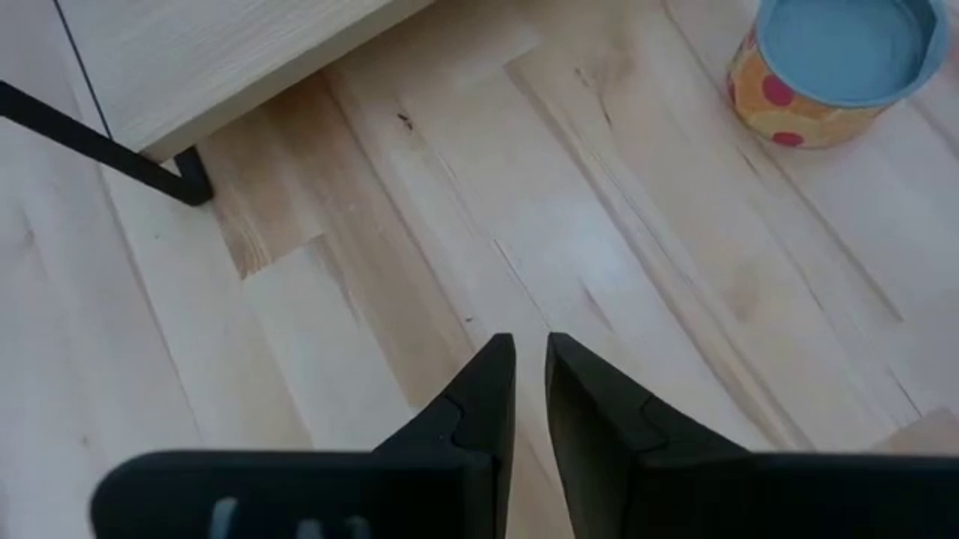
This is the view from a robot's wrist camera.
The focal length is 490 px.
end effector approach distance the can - 0.10 m
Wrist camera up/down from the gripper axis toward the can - Up
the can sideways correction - Right: 0.12 m
